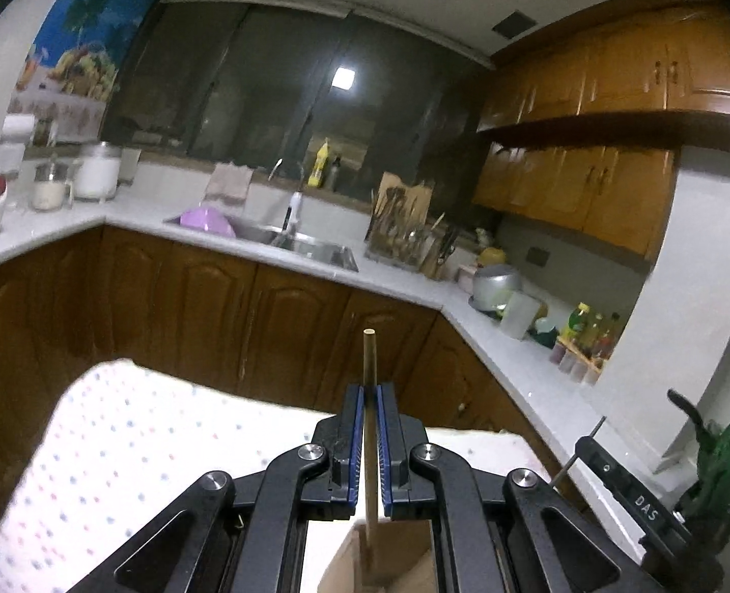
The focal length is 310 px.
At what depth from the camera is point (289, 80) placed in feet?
4.807

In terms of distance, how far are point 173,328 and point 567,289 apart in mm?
1713

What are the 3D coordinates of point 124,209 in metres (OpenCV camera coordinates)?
(-1.049, -0.397, 1.044)

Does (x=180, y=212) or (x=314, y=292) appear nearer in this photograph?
(x=314, y=292)

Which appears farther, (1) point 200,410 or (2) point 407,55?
(2) point 407,55

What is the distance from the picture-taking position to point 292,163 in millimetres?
1529

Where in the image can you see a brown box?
[381, 588]

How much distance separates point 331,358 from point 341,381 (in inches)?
4.75

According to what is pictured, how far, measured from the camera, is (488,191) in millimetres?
1561

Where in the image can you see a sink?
[309, 244]

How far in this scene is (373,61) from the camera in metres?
1.486

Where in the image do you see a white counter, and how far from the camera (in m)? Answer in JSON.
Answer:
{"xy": [407, 290], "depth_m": 1.245}

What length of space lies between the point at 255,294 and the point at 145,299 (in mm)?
487

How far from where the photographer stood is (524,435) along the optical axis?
0.608 metres

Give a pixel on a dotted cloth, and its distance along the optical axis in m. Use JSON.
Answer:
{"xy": [126, 451], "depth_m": 0.264}

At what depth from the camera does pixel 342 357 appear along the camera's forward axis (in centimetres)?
124.7

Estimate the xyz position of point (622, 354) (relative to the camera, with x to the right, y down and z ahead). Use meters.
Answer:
(0.749, 0.156, 0.672)

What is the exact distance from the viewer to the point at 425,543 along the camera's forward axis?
0.187 metres

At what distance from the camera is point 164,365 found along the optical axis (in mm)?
1156

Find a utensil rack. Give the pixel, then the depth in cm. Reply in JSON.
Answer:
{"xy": [402, 223], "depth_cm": 147.7}

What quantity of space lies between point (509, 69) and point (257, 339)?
192.6cm

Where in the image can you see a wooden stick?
(369, 376)

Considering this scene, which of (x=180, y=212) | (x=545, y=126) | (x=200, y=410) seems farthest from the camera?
(x=180, y=212)
